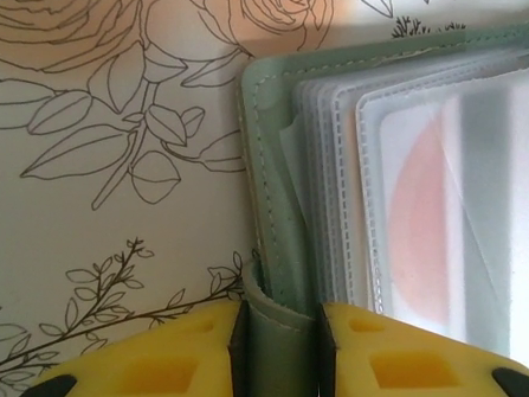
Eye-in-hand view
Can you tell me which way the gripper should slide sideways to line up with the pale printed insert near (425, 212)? Right.
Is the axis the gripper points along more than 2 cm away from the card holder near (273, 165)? Yes.
